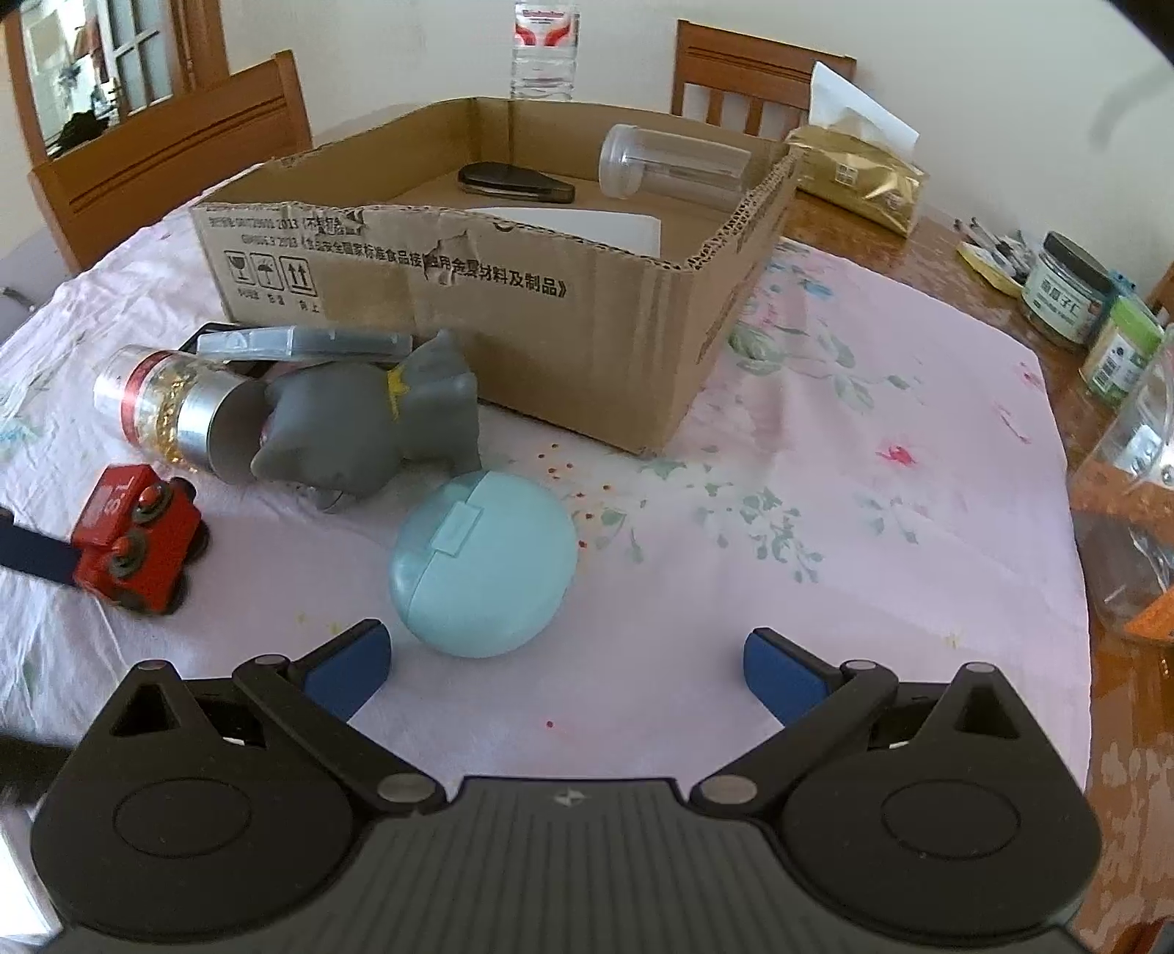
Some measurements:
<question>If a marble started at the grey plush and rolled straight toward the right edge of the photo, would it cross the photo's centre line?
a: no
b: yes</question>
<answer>b</answer>
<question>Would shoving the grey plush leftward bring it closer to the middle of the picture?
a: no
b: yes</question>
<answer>a</answer>
